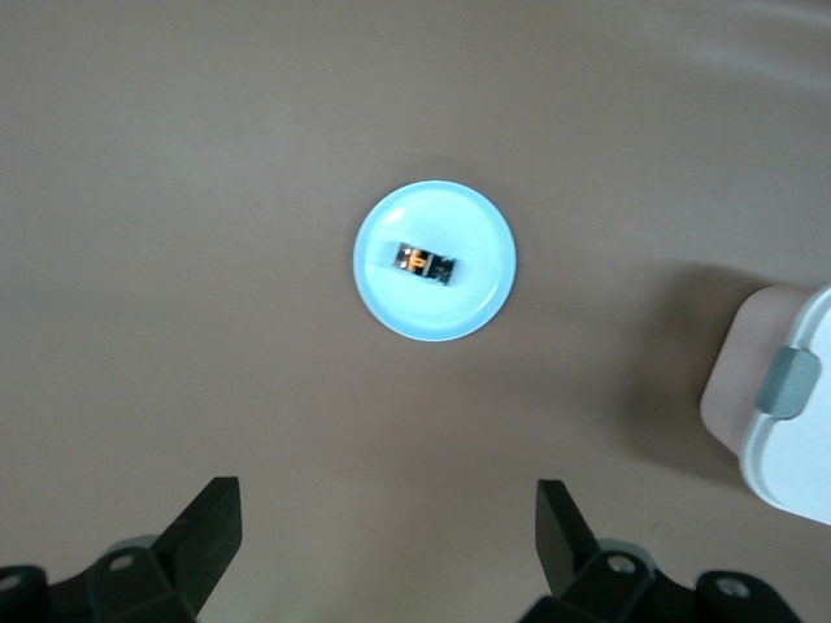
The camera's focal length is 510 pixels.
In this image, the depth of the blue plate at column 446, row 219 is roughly 58.5 centimetres.
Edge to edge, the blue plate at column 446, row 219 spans 18.8 centimetres.
